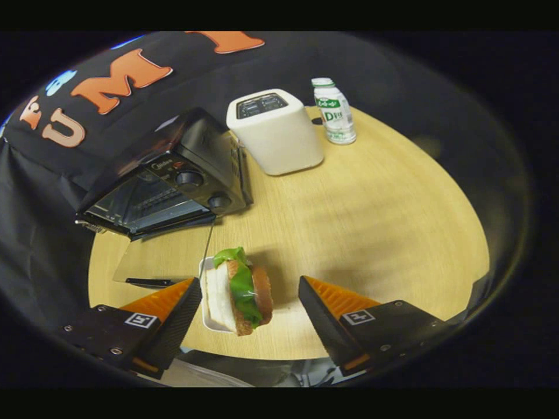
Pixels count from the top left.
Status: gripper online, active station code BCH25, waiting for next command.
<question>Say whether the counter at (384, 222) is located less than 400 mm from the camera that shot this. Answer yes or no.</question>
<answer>yes</answer>
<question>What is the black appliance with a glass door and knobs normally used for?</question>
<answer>Toasting or heating food</answer>
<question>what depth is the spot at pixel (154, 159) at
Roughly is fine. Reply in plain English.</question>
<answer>Looks like 194 mm.</answer>
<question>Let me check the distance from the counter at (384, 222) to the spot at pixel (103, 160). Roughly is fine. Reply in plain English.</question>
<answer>About 1105 mm, straight-line.</answer>
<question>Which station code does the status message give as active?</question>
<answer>BCH25</answer>
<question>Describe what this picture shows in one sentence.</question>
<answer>A two-fingered gripper reaches toward a sandwich with lettuce on a light wooden table, with a black toaster oven, a white appliance and a white and green bottle behind it.</answer>
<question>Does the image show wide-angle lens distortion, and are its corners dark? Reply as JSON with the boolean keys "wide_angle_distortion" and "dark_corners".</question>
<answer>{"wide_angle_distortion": true, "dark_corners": true}</answer>
